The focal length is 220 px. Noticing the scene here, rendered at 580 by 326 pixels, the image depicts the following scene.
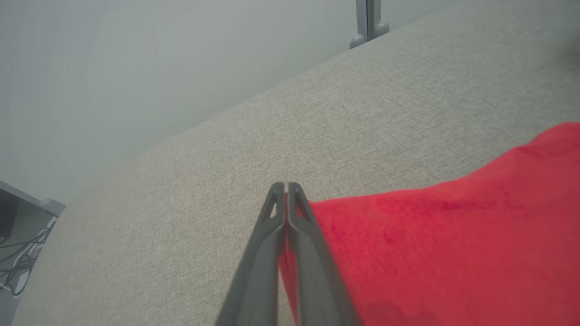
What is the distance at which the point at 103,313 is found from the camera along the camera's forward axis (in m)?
0.167

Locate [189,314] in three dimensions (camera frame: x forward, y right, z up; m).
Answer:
(0.144, -0.066, -0.096)

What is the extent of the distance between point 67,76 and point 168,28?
220 millimetres

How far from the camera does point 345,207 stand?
14.6cm

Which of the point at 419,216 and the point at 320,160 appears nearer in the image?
the point at 419,216

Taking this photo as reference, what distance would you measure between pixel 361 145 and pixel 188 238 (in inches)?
6.29

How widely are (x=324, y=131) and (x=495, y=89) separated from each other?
14.0 cm

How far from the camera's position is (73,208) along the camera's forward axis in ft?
0.956

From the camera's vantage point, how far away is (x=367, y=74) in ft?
0.786

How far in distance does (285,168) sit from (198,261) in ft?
0.325

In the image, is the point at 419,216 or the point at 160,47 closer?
the point at 419,216

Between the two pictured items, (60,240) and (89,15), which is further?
(89,15)

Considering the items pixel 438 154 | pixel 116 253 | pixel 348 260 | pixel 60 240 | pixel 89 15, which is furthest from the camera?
pixel 89 15

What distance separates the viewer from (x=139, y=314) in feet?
0.511

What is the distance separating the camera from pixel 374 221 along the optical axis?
0.445ft

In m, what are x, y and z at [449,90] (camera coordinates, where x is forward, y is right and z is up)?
(0.184, 0.136, 0.069)

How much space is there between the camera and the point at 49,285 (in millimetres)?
214

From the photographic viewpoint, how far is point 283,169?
19.0 centimetres

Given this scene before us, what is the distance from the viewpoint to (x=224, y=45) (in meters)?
0.468

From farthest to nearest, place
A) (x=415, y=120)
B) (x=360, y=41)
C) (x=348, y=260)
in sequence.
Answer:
(x=360, y=41)
(x=415, y=120)
(x=348, y=260)

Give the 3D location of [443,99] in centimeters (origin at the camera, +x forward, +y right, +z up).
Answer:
(18.0, 12.8, 6.0)

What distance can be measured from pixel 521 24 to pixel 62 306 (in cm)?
52.5

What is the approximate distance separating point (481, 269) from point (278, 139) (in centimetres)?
17.3
